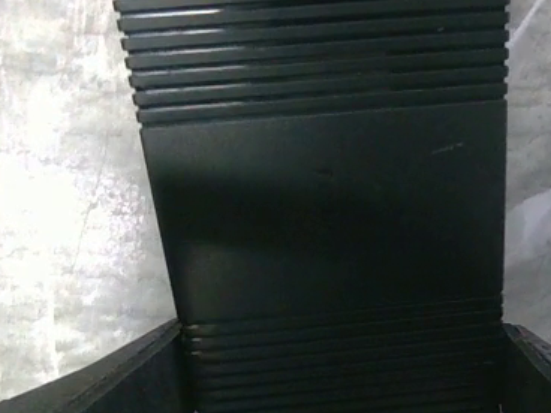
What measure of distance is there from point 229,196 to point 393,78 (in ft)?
0.119

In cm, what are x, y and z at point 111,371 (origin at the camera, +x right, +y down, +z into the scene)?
(-2.7, 2.8, 11.0)

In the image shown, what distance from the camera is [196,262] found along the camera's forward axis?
12.6cm

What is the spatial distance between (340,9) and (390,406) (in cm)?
8.0

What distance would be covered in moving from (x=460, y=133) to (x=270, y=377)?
2.44 inches

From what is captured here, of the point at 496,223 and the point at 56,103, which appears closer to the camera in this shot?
the point at 496,223

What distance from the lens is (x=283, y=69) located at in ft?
0.375

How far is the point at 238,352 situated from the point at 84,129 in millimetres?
57

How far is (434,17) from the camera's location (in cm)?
11.1

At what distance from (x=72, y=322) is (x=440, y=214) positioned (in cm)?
9.2

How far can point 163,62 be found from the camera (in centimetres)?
11.5

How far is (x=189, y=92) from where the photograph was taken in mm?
116

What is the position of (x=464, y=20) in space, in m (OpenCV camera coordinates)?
(0.033, -0.032, 0.110)

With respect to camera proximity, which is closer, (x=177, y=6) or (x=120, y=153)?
(x=177, y=6)

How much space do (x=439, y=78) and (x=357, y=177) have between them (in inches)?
0.90

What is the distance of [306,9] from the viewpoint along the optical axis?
11.1cm

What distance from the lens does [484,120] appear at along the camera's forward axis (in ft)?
0.374

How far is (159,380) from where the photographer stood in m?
0.125

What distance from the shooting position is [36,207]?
0.151 metres

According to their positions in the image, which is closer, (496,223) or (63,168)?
(496,223)

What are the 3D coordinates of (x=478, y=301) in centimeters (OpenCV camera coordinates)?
(4.1, 1.9, 12.4)
